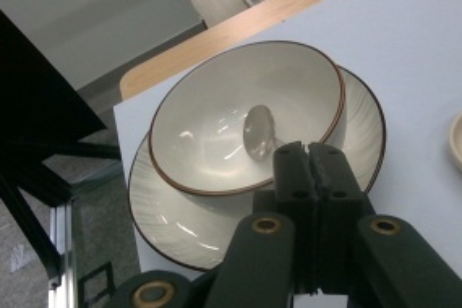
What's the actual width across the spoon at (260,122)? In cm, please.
2.0 cm
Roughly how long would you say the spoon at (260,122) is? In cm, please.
3.5 cm
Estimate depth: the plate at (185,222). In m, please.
0.231 m
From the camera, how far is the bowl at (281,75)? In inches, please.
9.0 in
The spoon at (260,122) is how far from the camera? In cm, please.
22.6 cm
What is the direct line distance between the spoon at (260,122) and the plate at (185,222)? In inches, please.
3.2 in
